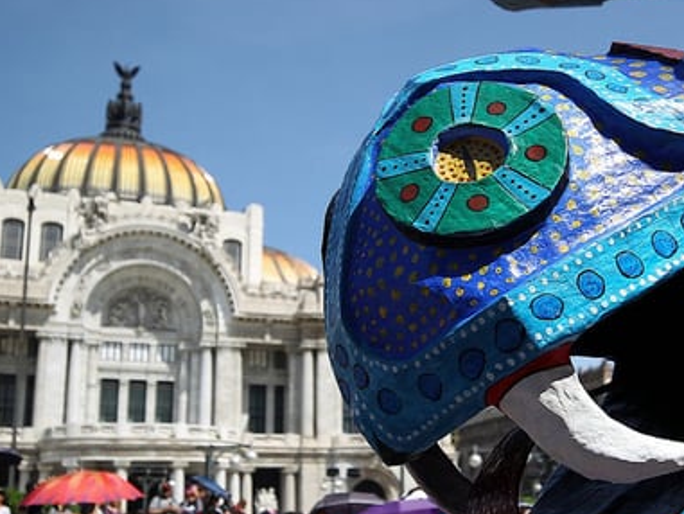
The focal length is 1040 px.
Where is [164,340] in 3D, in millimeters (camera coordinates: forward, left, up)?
(48877, 8248, -3910)

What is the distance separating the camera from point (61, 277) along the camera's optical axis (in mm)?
46655

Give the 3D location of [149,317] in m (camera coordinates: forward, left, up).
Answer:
(49.11, 8.94, -2.83)

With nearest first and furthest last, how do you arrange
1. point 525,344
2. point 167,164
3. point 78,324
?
point 525,344
point 78,324
point 167,164

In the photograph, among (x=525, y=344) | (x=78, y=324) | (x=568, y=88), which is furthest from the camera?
(x=78, y=324)

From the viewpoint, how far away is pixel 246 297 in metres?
50.5

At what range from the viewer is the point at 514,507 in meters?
2.04

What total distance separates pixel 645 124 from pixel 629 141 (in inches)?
1.7

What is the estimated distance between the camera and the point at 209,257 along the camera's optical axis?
47.4m

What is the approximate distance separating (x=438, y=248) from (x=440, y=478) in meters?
0.66

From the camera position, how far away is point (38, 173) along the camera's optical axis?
59623 millimetres

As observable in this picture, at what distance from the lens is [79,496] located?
52.3ft

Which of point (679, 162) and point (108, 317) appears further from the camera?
point (108, 317)

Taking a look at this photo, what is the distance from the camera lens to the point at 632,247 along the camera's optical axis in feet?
6.22

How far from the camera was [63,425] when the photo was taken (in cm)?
4568

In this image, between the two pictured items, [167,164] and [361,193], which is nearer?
[361,193]

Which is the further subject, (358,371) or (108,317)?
(108,317)

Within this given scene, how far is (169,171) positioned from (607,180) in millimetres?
60896

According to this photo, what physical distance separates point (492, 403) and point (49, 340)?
46481 millimetres

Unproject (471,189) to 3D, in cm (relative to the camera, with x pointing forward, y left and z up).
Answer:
(188, -24, 12)

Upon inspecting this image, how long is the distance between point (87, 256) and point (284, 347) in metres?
10.4

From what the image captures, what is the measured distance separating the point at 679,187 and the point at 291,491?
159ft

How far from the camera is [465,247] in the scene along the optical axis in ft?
6.06
